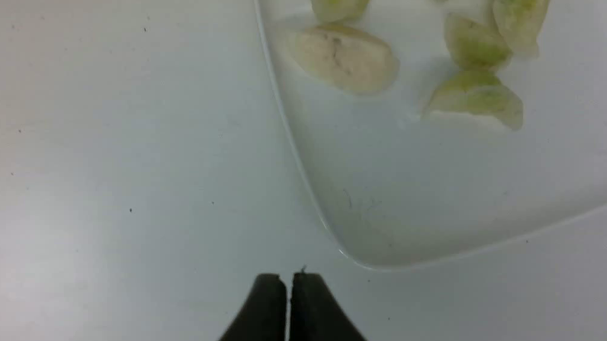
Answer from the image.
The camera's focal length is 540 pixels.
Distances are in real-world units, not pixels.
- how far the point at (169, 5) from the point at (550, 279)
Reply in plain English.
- distance from the point at (169, 5) to the point at (550, 279) is roughly 0.275 m
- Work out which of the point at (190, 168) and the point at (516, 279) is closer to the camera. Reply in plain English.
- Comparing how far the point at (190, 168) and the point at (516, 279) are from the camera, the nearer is the point at (190, 168).
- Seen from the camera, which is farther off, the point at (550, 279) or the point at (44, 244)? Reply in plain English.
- Looking at the point at (550, 279) and the point at (44, 244), the one further back is the point at (550, 279).
